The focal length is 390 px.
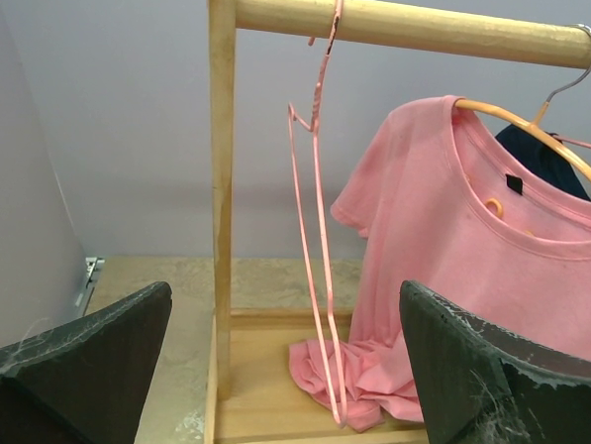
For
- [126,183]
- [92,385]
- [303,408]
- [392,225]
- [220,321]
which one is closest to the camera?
[92,385]

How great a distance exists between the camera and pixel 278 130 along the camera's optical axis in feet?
2.19

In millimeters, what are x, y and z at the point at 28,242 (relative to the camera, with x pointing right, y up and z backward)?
(-407, -31, -592)

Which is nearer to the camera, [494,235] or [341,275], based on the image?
[494,235]

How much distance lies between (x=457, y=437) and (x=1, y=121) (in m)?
0.63

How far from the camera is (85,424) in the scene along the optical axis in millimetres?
91

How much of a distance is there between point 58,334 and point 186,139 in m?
0.61

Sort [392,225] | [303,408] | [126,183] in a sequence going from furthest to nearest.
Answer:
[126,183] → [303,408] → [392,225]

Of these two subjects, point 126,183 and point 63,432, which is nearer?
point 63,432

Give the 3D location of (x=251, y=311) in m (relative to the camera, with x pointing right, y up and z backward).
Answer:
(-0.078, -0.160, -0.690)

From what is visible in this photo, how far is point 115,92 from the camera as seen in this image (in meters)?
0.60

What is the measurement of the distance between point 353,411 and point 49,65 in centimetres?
68.7

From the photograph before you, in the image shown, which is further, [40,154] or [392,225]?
[40,154]

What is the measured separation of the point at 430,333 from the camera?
11.2 cm

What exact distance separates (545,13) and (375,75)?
10.55 inches

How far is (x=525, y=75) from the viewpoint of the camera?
2.070ft

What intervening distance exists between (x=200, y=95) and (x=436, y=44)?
43.1 centimetres

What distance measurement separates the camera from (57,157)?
65.5cm

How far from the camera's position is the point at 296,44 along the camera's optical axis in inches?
22.63

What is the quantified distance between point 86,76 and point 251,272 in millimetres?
456

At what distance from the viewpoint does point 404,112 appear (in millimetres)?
494

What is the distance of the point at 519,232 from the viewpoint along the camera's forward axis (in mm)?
351

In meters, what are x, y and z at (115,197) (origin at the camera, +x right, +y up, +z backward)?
(-0.334, 0.045, -0.721)
